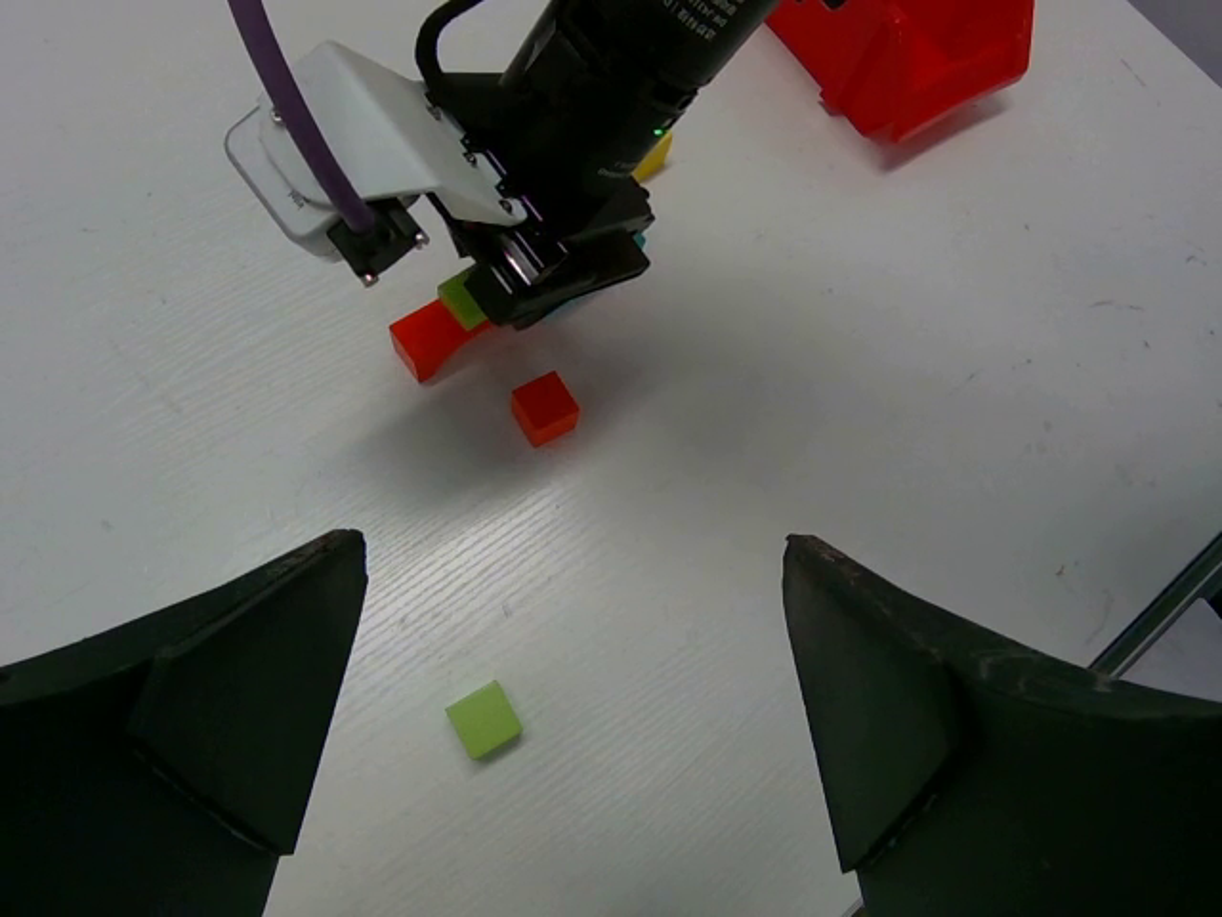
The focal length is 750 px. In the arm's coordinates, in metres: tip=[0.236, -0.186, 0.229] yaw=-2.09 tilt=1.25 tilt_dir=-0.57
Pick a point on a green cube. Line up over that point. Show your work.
Green cube: pixel (485, 725)
Where the gripper would land: (510, 665)
Error right in the picture ≈ -0.010 m
Error up in the picture ≈ -0.027 m
Picture right, in the arm's axes = (cos(yaw), sin(yaw)) = (cos(-2.09), sin(-2.09)) = (-0.496, -0.868)
Picture up, in the arm's axes = (-sin(yaw), cos(yaw)) = (0.868, -0.496)
Move = error right * picture right + error up * picture up = -0.010 * (-0.496, -0.868) + (-0.027) * (0.868, -0.496) = (-0.018, 0.022) m
New position = tip + move = (0.236, -0.186) + (-0.018, 0.022) = (0.218, -0.164) m
Length of the move = sqrt((-0.018)^2 + 0.022^2) = 0.028 m
Lined up already (within 0.02 m)? 0.028 >= 0.02, so no
